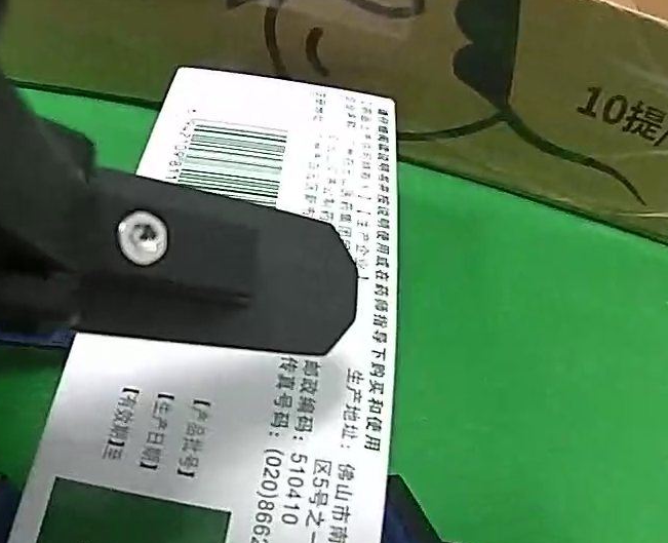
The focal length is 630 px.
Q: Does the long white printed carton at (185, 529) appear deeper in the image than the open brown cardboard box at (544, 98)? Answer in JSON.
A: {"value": false}
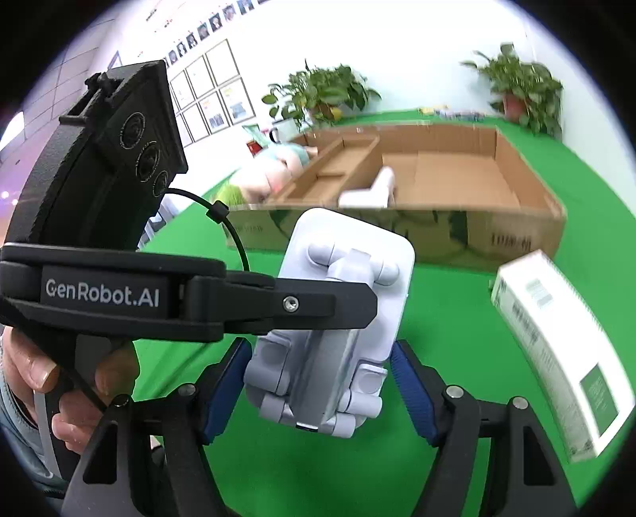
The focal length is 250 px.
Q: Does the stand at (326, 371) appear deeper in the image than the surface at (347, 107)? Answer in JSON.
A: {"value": false}
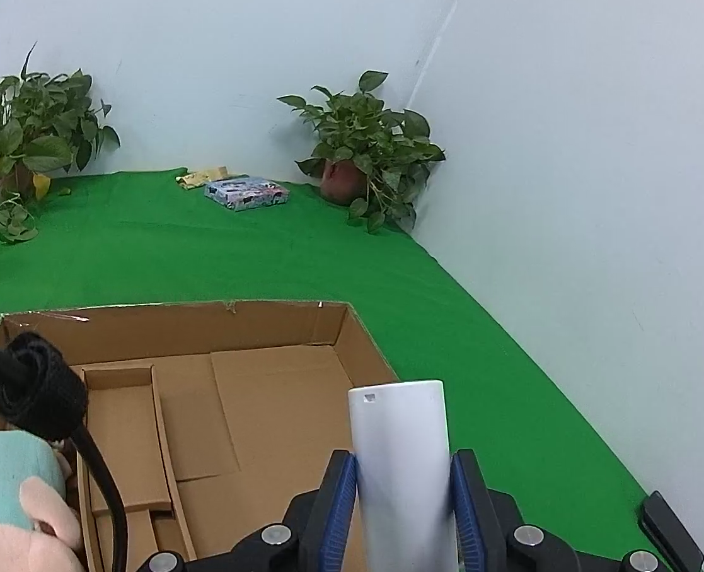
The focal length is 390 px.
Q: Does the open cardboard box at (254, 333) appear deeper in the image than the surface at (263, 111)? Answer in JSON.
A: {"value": false}
